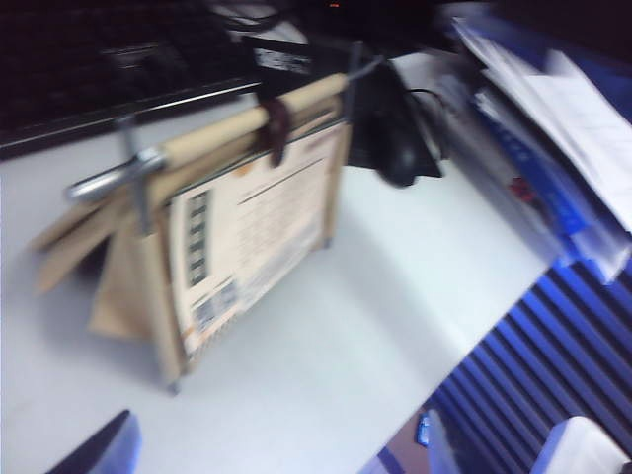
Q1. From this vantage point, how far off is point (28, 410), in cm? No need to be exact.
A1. 25 cm

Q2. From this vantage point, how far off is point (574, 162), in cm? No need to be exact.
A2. 54 cm

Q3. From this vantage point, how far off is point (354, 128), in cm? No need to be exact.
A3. 54 cm

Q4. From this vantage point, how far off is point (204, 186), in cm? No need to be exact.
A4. 22 cm

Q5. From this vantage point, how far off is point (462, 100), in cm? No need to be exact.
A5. 66 cm

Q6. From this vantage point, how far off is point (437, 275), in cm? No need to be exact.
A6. 47 cm

